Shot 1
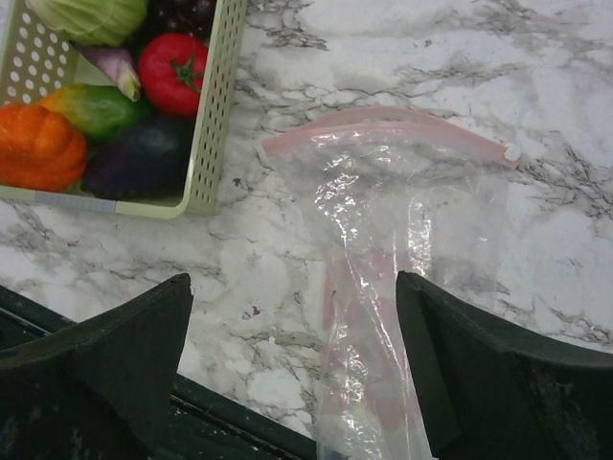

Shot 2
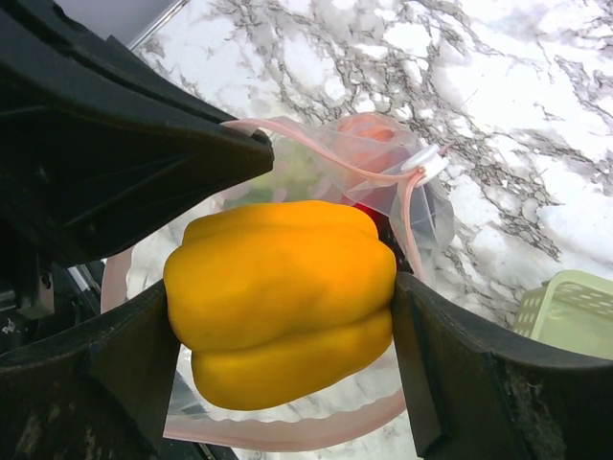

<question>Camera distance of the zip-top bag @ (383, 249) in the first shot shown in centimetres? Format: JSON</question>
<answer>{"answer_cm": 37.5}</answer>
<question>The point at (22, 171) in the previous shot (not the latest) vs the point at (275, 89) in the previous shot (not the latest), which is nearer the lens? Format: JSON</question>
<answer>{"answer": "point at (22, 171) in the previous shot (not the latest)"}</answer>
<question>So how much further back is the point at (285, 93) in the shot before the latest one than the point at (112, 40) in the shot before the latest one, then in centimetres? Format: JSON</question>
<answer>{"answer_cm": 7.0}</answer>
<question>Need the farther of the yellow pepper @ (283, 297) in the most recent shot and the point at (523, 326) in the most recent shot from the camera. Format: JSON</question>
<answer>{"answer": "point at (523, 326) in the most recent shot"}</answer>
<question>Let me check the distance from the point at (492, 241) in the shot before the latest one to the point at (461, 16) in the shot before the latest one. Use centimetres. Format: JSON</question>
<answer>{"answer_cm": 23.5}</answer>
